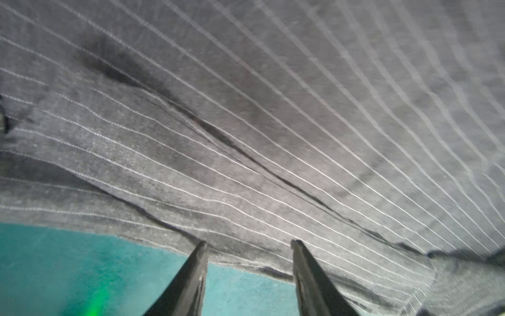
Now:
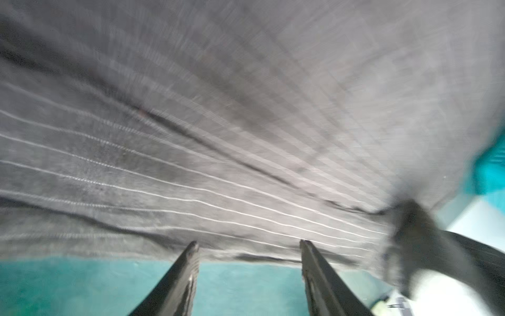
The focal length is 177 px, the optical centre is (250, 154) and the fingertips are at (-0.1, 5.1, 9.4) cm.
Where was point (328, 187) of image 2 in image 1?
[370, 217]
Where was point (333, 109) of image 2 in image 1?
[383, 136]
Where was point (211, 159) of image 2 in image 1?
[250, 170]
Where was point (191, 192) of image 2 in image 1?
[227, 197]
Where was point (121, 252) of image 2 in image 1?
[161, 244]
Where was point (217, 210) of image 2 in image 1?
[248, 218]
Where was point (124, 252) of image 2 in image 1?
[163, 245]
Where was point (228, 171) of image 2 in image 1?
[265, 183]
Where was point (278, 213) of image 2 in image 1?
[310, 234]
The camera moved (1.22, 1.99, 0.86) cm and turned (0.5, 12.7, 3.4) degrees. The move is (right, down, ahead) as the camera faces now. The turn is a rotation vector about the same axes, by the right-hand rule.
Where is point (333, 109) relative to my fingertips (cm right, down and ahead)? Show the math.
Same point in image 1: (383, 136)
Lens distortion: small
Without the rotation = (383, 136) rotated by (-0.5, -12.7, -3.4) degrees = (329, 134)
Parallax in y = 134 - 109 = 25 px
Pixels from centre = 134 - 154 = -20 px
Depth = (focal length × move down - pixels from centre × move ahead) / parallax = (177 × 1.99 - (-20) × 0.86) / 25 = (352.23 - (-17.2)) / 25 = 369.43 / 25 = 14.8 cm
Right of the camera ≈ 7.0 cm
Down from the camera ≈ -3.5 cm
From the fingertips = (right, down, depth) - fingertips = (7.0, -3.5, 14.8) - (-0.1, 5.1, 9.4) = (7.1, -8.6, 5.4) cm
Would closing now pinch that exact spot? no
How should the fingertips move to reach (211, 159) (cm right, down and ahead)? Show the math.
Same point in image 1: (250, 170)
Lens distortion: small, but non-square pixels can throw off triangulation
Depth ≈ 12.2 cm
Right of the camera = (x - centre x) × depth / focal length = (211 - 250) × 12.2 / 177 = -2.7 cm
Down from the camera = (y - centre y) × depth / focal length = (159 - 154) × 12.2 / 177 = 0.3 cm
From the fingertips = (right, down, depth) - fingertips = (-2.7, 0.3, 12.2) - (-0.1, 5.1, 9.4) = (-2.6, -4.8, 2.8) cm
Would closing now pinch that exact spot? no
